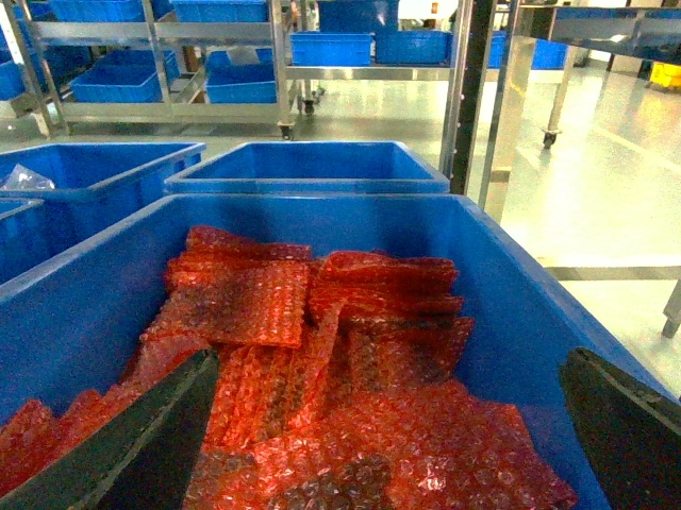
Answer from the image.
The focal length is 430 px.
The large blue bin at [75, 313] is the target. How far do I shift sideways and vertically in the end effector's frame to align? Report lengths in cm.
left by 20.9 / down by 11.5

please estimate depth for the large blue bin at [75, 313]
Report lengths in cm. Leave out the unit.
30.5

